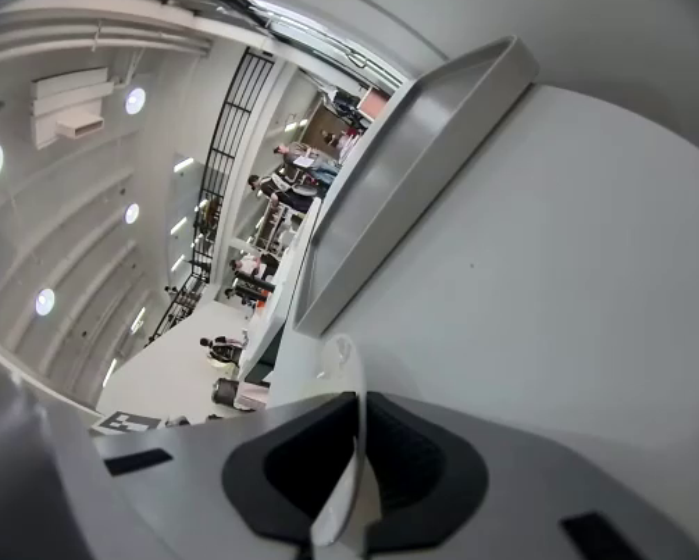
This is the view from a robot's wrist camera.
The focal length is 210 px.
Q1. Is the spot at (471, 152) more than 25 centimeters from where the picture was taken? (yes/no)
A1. No.

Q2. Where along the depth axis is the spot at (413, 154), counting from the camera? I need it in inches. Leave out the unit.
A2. 8.0

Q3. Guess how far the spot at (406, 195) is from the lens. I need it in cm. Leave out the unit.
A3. 14.9

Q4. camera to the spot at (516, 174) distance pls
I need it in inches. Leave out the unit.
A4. 3.6

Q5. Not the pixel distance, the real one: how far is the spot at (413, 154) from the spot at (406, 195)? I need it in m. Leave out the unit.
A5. 0.093

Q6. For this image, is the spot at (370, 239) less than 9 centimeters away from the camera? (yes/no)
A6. No.

